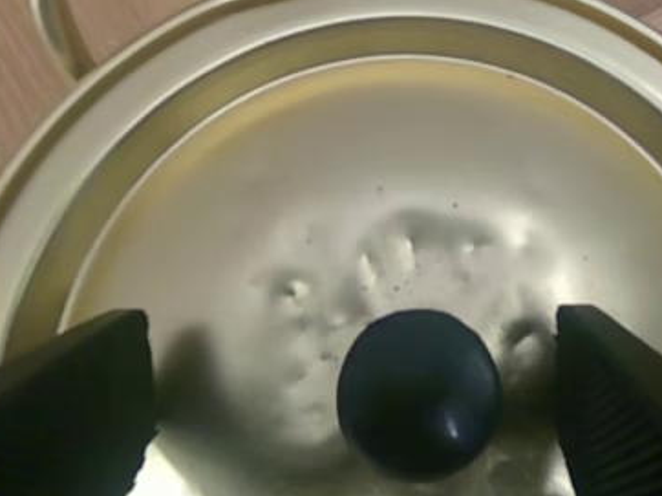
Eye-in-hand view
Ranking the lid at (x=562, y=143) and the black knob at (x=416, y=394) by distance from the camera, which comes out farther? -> The lid is further away.
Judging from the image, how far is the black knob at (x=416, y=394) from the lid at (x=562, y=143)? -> My estimate is 6 cm.
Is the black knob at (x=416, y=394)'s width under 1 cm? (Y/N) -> N
